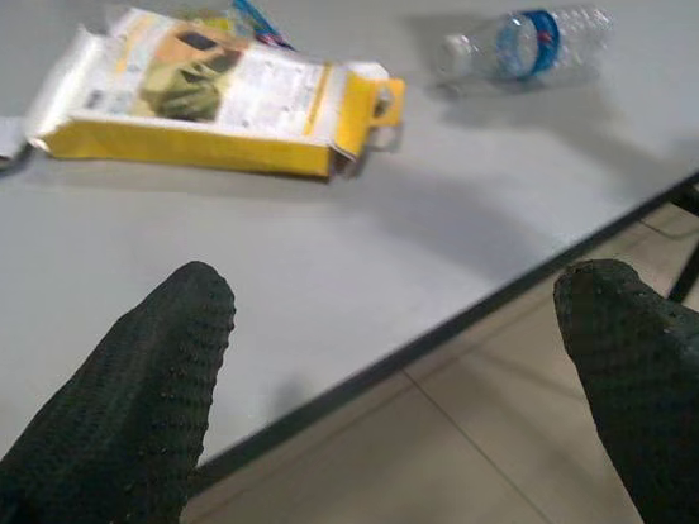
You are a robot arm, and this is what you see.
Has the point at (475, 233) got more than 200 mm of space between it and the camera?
yep
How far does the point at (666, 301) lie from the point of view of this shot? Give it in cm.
~7.7 cm
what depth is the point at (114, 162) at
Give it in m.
~0.304 m
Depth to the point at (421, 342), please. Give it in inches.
~8.4 in
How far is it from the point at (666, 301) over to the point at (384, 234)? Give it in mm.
~182 mm
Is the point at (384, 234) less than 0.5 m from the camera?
yep
